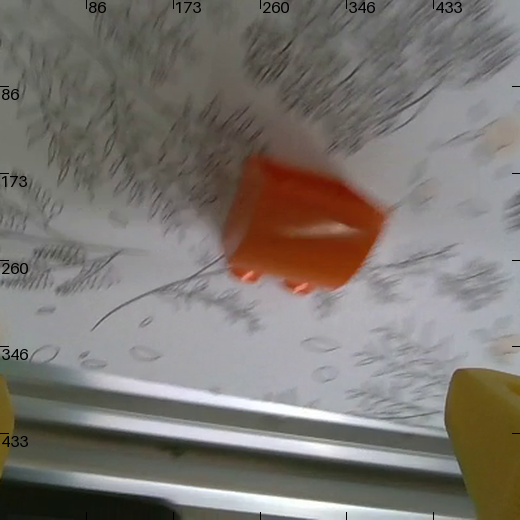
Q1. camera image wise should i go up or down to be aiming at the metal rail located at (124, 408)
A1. Looks like down.

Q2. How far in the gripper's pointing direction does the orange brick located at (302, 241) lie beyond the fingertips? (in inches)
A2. It's 1.7 in.

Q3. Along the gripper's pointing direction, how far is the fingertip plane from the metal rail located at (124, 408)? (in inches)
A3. Around 2.1 in forward.

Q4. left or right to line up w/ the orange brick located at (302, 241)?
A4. My answer: right.

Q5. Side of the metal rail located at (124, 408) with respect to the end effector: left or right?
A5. Hmm, left.

